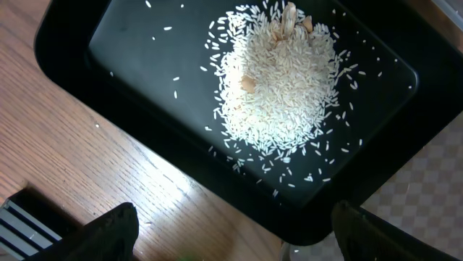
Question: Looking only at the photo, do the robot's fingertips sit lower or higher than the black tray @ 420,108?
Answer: lower

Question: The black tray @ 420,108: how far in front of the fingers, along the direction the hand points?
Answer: 10.9 cm

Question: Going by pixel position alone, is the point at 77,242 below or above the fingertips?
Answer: below

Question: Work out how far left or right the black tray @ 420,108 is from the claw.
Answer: right: 15.4 cm

